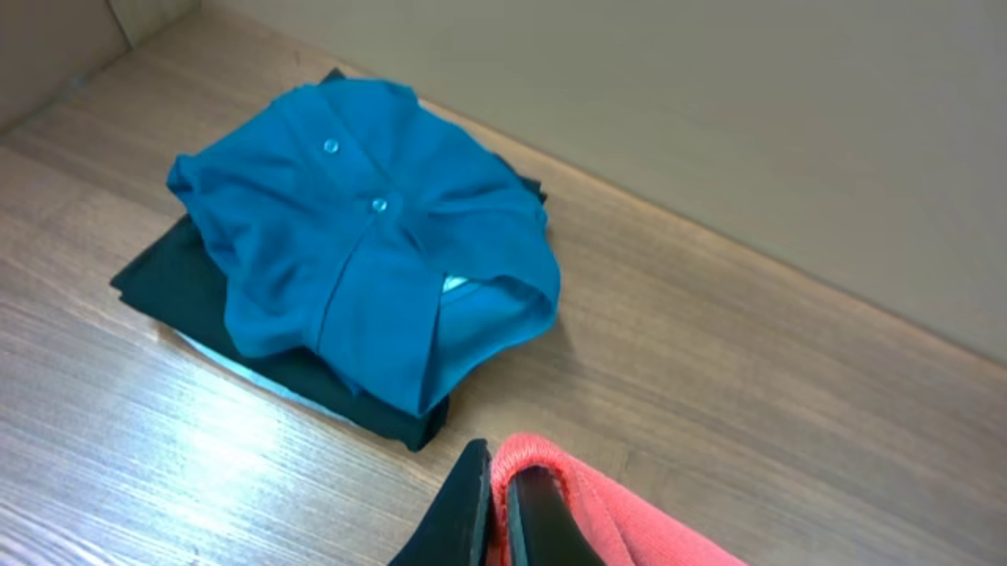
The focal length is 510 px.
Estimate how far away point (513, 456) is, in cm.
8.3
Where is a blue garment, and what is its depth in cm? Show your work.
Position in the image: (351, 202)
Opposite edges: (284, 97), (454, 387)
Apparent span = √((454 - 284)² + (387 - 97)²) = 336 px
Actual span ≈ 26.3 cm
Distance from the camera = focal length · actual span / apparent span = 510 · 26.3 / 336 = 39.9 cm
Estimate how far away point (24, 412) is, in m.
0.36
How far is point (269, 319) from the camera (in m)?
0.33
